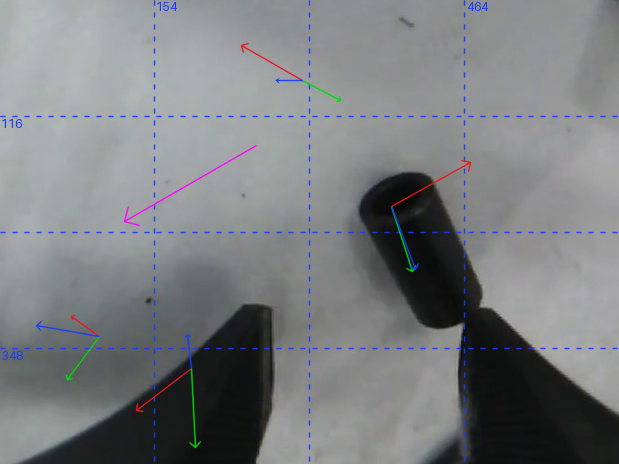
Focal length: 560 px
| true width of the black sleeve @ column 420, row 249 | 1.8 cm |
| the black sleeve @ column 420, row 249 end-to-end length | 3.8 cm |
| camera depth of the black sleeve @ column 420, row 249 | 11.8 cm |
